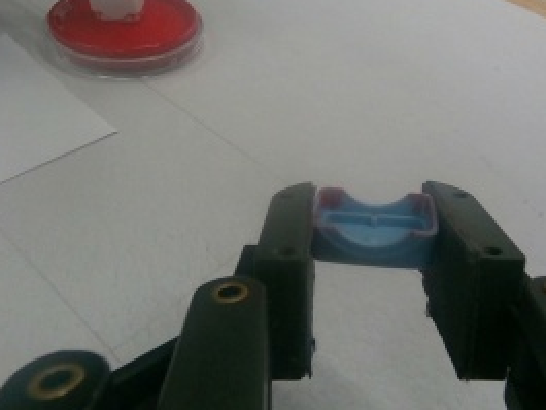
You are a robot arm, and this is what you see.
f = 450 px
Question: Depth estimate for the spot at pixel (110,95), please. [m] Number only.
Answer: 0.227

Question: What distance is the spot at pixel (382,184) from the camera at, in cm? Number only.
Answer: 19.8

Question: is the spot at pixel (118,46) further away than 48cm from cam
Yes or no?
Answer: no

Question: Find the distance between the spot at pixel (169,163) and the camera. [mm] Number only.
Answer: 199

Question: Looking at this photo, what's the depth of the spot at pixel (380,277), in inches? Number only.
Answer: 6.5

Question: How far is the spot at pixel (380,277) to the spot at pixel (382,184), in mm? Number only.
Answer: 50

